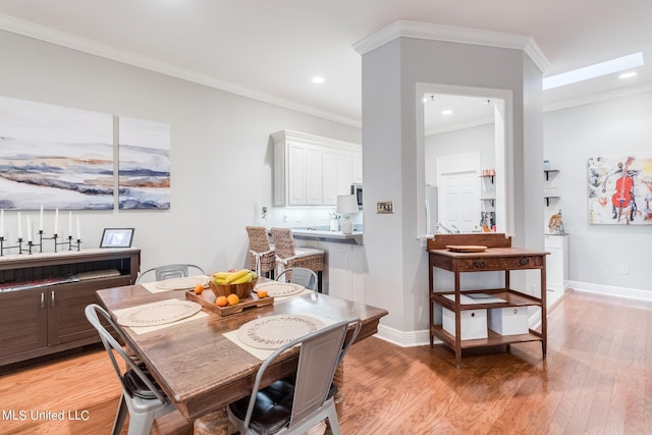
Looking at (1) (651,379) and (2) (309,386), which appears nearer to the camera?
(2) (309,386)

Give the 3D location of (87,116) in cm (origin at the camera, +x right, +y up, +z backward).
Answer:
(-228, 96, -306)

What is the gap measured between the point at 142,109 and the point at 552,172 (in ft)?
18.3

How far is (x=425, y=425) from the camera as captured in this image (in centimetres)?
182

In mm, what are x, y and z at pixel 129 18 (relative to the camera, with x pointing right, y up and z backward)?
(-1665, 1687, -2732)

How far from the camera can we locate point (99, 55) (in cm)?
315

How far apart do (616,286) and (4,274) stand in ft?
22.3

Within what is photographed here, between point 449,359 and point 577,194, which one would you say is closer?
point 449,359

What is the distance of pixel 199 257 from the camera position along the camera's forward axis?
388 cm

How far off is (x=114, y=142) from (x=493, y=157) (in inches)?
216

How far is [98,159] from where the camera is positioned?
10.3ft

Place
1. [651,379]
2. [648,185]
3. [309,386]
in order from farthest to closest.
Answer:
[648,185], [651,379], [309,386]

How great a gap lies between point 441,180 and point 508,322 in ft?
13.1

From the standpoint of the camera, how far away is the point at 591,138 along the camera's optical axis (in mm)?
4508

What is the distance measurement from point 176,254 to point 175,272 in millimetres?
1211

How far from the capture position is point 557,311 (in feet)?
12.3

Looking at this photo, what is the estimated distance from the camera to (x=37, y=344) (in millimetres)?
2502

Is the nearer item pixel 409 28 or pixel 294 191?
pixel 409 28

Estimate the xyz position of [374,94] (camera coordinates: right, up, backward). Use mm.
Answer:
(459, 1170, -3055)

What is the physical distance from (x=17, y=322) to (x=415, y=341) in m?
3.18

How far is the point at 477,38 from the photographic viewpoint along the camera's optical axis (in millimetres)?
2953

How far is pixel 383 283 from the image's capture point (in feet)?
9.87

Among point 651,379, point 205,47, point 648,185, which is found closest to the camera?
point 651,379
